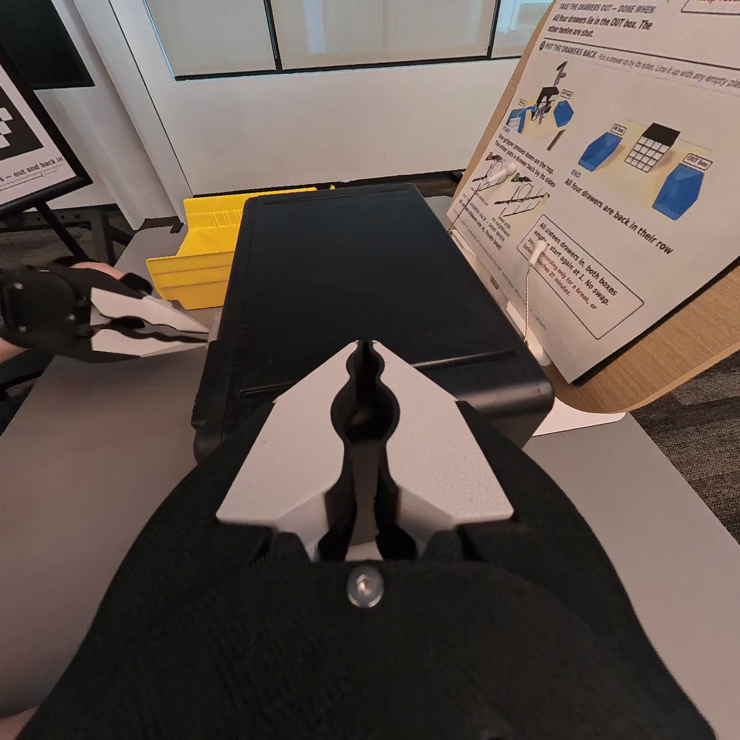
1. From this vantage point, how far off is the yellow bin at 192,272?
~18.4 in
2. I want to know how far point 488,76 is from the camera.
~92.9 in
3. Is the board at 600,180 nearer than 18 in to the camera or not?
yes
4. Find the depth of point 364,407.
~5.3 in
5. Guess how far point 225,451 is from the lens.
~3.1 in
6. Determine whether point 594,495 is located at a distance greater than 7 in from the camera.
yes
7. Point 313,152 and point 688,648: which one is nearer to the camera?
point 688,648
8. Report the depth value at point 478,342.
~6.2 in
